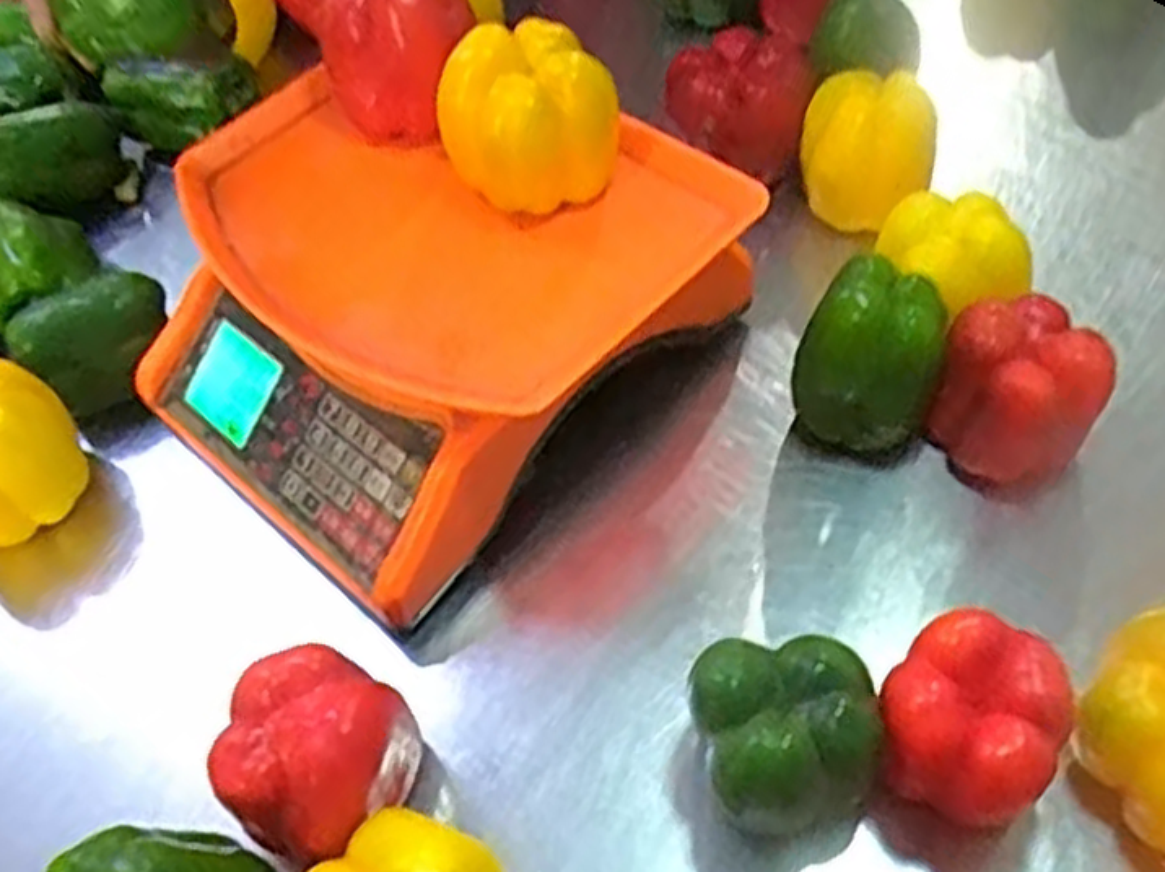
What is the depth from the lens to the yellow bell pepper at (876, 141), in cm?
69.1
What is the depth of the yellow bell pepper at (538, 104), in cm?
56.9
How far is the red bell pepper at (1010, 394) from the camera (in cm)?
57.7
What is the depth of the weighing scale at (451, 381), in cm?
62.4
